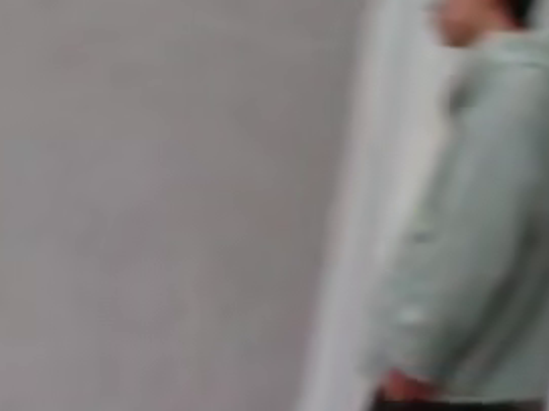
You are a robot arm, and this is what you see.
depth from camera for the surface at <312, 116>
Give it in m. Just the number.
0.91
Can you tell if the person at pixel <487, 280> is more than 1 m away from the camera?
yes
Give me the range from the camera to the surface at <323, 179>. Give it in m. Just the number.
0.94
Give me the depth of the surface at <525, 167>. Give it in m. Just the number.
2.51
Tell me how far into the scene the surface at <475, 389> sits, measured from the camera. Give it in m. Just the number.
2.56
how far is the person at pixel <487, 280> from the surface at <475, 389> in real life
Give it in m. Just the number.
0.24
quick q: the surface at <491, 57> under 6 m from the cam?
yes
